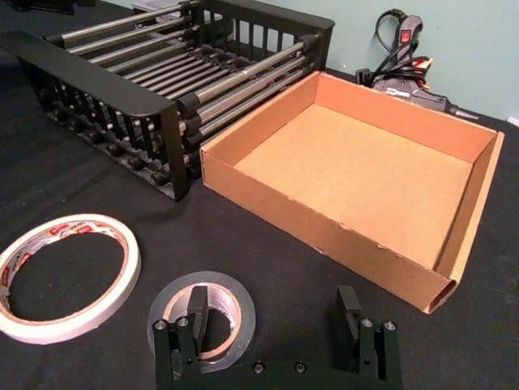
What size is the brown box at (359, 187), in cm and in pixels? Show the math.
Real span ~ 20.5 cm
Opposite edges: (213, 139), (476, 227)
Span in pixels = sqrt((476 - 213)**2 + (227 - 139)**2) = 277 px
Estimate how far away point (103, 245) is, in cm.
23.7
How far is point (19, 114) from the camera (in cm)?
35.9
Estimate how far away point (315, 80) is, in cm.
37.1
